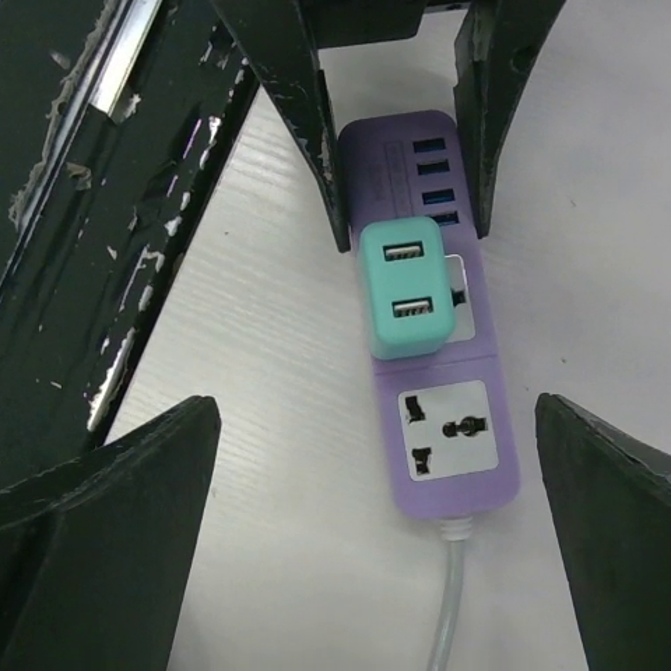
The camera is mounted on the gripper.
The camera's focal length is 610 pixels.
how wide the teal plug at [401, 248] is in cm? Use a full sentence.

Side to side, the width of the teal plug at [401, 248] is about 2.6 cm.

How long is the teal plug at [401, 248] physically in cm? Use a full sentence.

Physically, the teal plug at [401, 248] is about 4.2 cm in length.

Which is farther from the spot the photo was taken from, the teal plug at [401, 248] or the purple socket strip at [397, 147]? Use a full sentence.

Of the teal plug at [401, 248] and the purple socket strip at [397, 147], the one farther from the camera is the purple socket strip.

